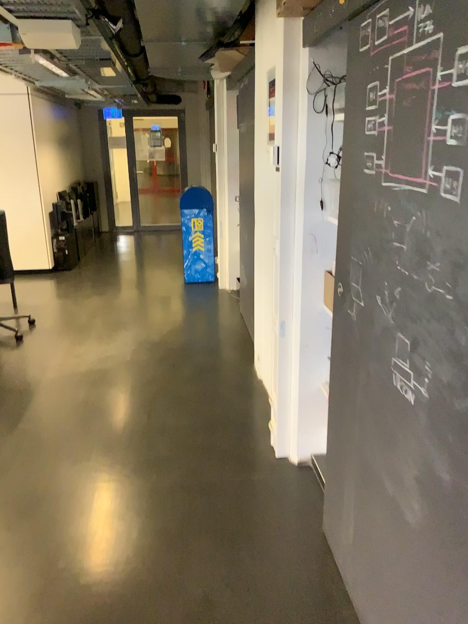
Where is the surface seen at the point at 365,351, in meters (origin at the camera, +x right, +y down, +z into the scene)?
(0.40, 0.14, 1.56)

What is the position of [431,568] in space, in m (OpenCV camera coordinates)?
(0.45, 0.60, 1.18)

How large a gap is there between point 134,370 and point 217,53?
2416 millimetres

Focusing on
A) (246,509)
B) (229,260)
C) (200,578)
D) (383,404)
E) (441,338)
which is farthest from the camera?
(229,260)

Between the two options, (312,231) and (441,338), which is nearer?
(441,338)

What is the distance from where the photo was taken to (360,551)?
5.48 ft

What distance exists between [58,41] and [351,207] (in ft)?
7.14

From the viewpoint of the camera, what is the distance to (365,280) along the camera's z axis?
1.54 m

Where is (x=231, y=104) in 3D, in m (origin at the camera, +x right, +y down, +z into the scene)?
(-0.01, -1.69, 4.36)

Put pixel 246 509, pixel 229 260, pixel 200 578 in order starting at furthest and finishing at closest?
pixel 229 260, pixel 246 509, pixel 200 578

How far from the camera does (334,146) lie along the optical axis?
6.83 feet

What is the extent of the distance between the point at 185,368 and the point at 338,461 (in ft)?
6.45

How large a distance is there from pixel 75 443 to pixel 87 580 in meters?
0.96

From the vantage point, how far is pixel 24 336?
13.9 feet

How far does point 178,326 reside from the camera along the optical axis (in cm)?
447

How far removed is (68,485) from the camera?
2441 millimetres

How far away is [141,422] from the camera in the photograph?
3.00 meters

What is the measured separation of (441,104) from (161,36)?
3074 millimetres

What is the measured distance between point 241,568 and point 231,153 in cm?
339

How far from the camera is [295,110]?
7.05 feet

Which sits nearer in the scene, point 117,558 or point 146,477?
point 117,558

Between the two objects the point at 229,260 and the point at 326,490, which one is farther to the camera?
the point at 229,260

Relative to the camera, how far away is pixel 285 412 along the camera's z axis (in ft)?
8.46
